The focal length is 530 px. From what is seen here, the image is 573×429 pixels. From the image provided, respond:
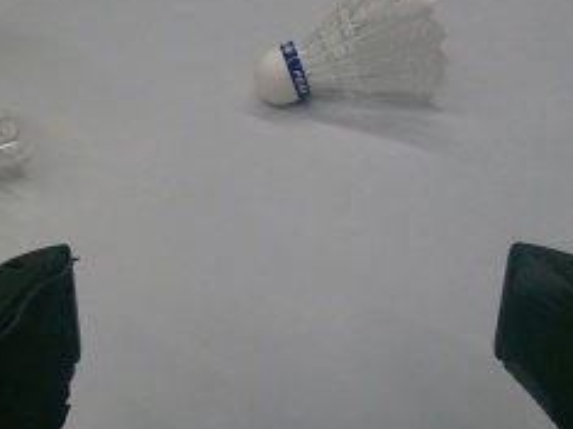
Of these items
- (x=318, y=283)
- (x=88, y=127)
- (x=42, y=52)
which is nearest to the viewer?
(x=318, y=283)

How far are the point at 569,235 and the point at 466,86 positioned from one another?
0.099m

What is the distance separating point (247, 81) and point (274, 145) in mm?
55

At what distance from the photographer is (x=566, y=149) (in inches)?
8.97

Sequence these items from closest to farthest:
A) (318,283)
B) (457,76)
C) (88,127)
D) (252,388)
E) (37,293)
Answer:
(37,293)
(252,388)
(318,283)
(88,127)
(457,76)

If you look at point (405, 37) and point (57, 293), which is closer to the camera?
point (57, 293)

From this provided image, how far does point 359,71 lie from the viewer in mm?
235

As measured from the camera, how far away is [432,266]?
0.183 metres

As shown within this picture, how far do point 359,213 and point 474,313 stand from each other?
5.5cm

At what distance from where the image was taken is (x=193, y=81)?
10.72 inches

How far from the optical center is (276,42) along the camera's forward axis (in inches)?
11.81

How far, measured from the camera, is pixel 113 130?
0.242 meters

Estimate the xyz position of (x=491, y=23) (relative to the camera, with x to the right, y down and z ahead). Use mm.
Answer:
(114, -107, 311)

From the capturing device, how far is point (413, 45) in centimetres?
22.4

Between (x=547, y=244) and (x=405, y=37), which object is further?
(x=405, y=37)

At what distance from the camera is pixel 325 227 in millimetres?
196

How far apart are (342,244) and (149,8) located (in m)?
0.233

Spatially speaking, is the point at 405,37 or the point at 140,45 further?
the point at 140,45

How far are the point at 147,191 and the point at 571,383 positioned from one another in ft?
0.553

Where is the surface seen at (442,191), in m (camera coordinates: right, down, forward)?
(0.060, -0.009, 0.211)

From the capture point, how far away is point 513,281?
9.1 cm

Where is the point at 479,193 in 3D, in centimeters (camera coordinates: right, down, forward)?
(7.3, -0.8, 20.9)

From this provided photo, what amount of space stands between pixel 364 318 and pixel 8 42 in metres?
0.275
